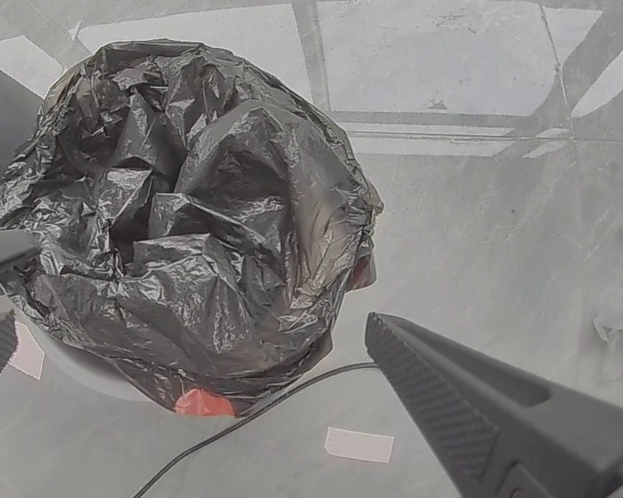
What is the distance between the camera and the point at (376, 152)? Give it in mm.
About 447mm.
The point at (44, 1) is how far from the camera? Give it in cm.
About 54cm.
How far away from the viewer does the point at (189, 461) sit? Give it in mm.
About 429mm.
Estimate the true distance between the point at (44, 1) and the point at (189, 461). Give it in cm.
About 90cm.
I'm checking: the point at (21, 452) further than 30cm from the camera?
Yes.
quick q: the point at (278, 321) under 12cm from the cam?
No.
